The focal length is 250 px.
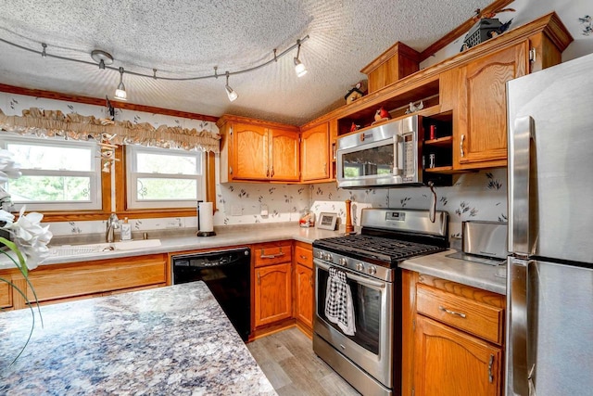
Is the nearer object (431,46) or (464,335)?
(464,335)

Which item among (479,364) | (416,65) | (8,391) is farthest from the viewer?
(416,65)

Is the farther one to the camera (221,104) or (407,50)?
(221,104)

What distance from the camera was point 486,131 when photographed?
1376 mm

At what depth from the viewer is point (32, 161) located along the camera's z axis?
7.18ft

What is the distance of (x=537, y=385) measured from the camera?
2.88ft

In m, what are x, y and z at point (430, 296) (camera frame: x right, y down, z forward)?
(0.73, 0.53, 1.38)

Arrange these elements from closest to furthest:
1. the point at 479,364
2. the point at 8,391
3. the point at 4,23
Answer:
the point at 8,391 < the point at 479,364 < the point at 4,23

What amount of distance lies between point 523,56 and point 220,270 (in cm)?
240

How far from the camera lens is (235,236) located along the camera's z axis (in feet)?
8.18

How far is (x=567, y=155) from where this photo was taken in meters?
0.81

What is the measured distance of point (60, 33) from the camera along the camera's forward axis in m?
1.50

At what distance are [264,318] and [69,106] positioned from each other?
2.64 m

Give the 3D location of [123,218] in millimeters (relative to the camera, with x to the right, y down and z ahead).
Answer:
(-1668, 197, 2449)

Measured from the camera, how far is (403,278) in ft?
5.01

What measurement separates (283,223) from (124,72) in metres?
2.17

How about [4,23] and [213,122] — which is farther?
[213,122]

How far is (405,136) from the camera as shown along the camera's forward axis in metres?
1.69

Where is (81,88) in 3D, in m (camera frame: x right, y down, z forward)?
(-1.85, -0.94, 2.18)

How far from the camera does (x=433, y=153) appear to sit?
5.60ft

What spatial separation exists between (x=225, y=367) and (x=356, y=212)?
2.27 m

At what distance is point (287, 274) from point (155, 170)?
5.71 feet

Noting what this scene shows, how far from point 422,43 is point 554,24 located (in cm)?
74
